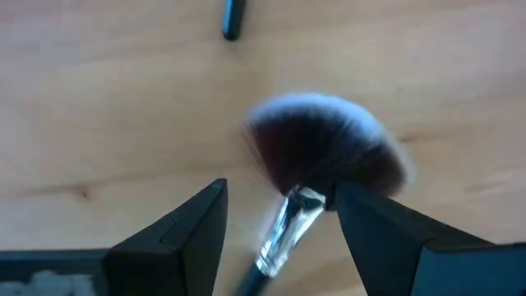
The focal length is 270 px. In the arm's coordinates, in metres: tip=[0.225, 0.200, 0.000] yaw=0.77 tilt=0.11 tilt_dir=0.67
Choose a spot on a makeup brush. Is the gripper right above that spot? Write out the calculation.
Makeup brush: at (320, 143)
Where the gripper would land: (281, 174)
Error right in the picture: about 0.017 m
Error up in the picture: about 0.014 m
Picture right, in the arm's axes = (cos(yaw), sin(yaw)) = (cos(0.77), sin(0.77)) = (0.718, 0.696)
Picture up, in the arm's axes = (-sin(yaw), cos(yaw)) = (-0.696, 0.718)
Move = error right * picture right + error up * picture up = 0.017 * (0.718, 0.696) + 0.014 * (-0.696, 0.718) = (0.002, 0.022) m
Goal = tip + move = (0.225, 0.200) + (0.002, 0.022) = (0.227, 0.222) m
Length of the move = sqrt(0.002^2 + 0.022^2) = 0.022 m
Lined up (within 0.02 m)? 0.022 >= 0.02, so no
